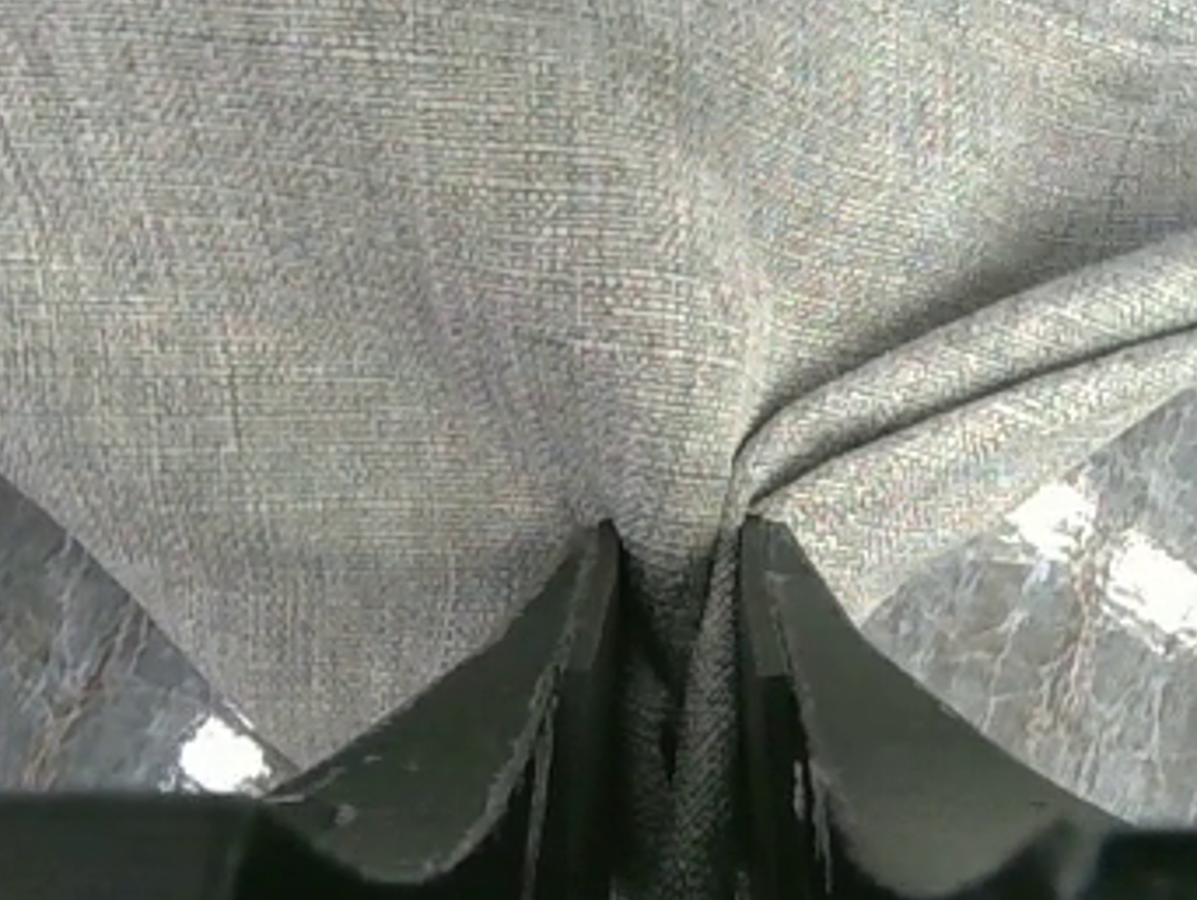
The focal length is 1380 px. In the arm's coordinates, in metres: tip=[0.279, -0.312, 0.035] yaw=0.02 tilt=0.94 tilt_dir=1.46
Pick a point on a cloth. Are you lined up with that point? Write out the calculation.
Cloth: pixel (376, 162)
Going straight down, the gripper lands at: (680, 559)
Error right in the picture: about -0.032 m
Error up in the picture: about 0.041 m
Picture right, in the arm's axes = (cos(yaw), sin(yaw)) = (cos(0.02), sin(0.02)) = (1.000, 0.020)
Picture up, in the arm's axes = (-sin(yaw), cos(yaw)) = (-0.020, 1.000)
Move = error right * picture right + error up * picture up = -0.032 * (1.000, 0.020) + 0.041 * (-0.020, 1.000) = (-0.033, 0.040) m
Target = tip + move = (0.279, -0.312) + (-0.033, 0.040) = (0.246, -0.272) m
Distance to move = sqrt((-0.033)^2 + 0.040^2) = 0.052 m
Lined up (within 0.02 m)? 0.052 >= 0.02, so no
